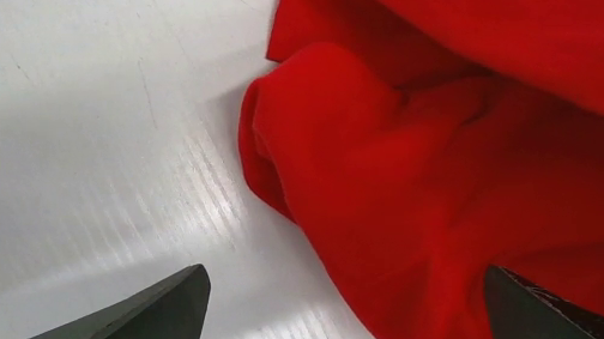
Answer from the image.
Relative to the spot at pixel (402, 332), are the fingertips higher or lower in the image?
Higher.

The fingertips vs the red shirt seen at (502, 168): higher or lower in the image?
Lower.

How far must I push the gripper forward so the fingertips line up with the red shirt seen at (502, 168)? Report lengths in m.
0.05 m.

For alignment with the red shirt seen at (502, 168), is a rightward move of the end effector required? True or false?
True.

